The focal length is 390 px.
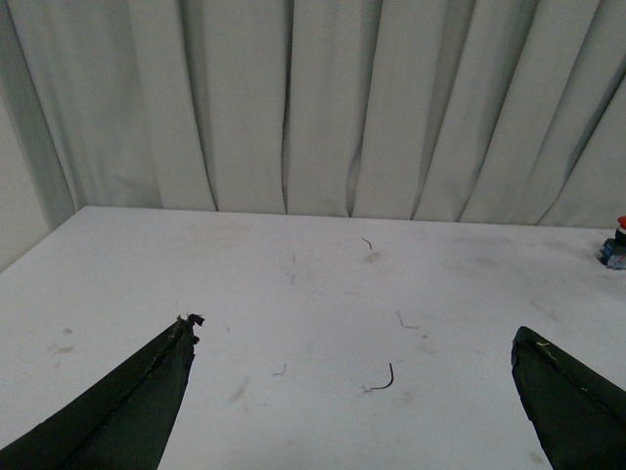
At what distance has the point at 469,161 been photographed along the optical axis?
0.621 m

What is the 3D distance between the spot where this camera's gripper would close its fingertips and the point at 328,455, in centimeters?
27.9

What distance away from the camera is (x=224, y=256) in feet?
1.919

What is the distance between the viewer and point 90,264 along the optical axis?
557mm

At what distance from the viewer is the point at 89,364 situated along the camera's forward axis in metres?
0.404

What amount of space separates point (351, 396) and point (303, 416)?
52mm

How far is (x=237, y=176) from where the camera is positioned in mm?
652

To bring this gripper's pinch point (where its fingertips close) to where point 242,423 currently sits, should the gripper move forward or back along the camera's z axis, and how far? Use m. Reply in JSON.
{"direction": "forward", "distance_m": 0.250}

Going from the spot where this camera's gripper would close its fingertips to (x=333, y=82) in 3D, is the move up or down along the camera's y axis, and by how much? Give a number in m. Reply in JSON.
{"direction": "up", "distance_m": 0.244}

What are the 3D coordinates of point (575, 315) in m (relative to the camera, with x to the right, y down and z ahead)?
(0.338, 0.097, 0.498)

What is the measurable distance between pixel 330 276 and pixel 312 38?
1.050 ft

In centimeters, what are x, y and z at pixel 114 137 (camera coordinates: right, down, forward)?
(-32.1, -16.6, 62.6)

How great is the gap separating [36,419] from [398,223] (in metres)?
0.558

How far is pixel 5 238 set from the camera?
54.7 cm

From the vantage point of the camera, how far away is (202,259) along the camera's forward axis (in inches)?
22.58

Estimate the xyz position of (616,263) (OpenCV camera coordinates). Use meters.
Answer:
(0.461, 0.035, 0.587)

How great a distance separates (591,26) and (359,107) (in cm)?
30.8

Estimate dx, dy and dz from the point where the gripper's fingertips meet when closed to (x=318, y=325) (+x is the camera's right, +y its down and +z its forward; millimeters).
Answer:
(-3, 80, 363)

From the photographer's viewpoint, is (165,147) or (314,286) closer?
(314,286)

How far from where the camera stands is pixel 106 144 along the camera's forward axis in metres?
0.633

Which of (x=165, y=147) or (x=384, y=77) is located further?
(x=165, y=147)

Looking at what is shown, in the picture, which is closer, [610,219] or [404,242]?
[404,242]

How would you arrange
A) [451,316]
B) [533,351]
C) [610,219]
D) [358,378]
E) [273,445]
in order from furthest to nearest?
[610,219] > [451,316] > [358,378] > [273,445] > [533,351]

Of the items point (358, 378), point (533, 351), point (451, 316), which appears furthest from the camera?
point (451, 316)

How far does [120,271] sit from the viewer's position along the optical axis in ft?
1.790

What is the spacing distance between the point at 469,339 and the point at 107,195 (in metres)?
0.636

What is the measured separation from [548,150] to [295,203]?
16.12 inches
